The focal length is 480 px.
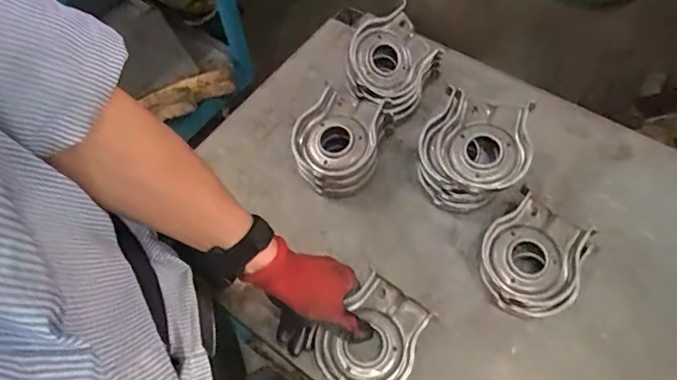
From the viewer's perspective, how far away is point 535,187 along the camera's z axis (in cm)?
61.9

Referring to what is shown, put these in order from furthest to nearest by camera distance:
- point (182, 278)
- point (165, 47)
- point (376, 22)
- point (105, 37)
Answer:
point (165, 47) > point (376, 22) > point (182, 278) > point (105, 37)

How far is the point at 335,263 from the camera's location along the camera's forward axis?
505mm

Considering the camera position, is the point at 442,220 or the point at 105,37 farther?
the point at 442,220

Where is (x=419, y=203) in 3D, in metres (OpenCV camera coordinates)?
(0.104, 0.018, 0.617)

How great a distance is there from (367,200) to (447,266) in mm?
130

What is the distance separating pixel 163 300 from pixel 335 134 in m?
0.308

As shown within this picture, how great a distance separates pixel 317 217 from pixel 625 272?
1.199 ft

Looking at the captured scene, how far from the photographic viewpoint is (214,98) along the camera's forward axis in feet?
4.688

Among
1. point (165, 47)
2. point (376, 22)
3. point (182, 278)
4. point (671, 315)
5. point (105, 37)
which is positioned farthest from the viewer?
point (165, 47)

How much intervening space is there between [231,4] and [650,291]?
1216 millimetres

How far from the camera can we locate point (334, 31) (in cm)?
77.5

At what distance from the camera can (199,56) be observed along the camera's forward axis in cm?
158.2

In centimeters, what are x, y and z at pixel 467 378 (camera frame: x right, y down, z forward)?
(13.3, 19.4, 49.6)

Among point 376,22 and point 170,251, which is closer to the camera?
point 170,251

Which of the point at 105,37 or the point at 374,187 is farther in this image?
the point at 374,187

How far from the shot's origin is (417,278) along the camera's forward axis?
1.850ft

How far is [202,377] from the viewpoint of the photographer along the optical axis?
0.376 meters

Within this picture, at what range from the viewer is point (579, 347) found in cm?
50.6

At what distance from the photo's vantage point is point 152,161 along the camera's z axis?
36.5 centimetres

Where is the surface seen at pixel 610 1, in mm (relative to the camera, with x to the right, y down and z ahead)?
(903, -625, 1595)

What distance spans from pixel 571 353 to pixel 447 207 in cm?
20.8

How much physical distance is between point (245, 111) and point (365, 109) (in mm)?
179
